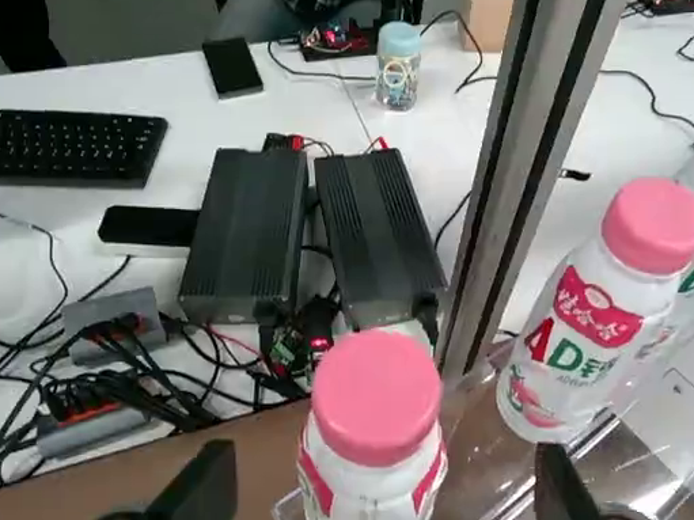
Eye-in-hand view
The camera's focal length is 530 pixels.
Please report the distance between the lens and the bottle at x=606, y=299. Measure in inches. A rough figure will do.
9 inches
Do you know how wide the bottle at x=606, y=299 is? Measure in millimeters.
53 millimeters
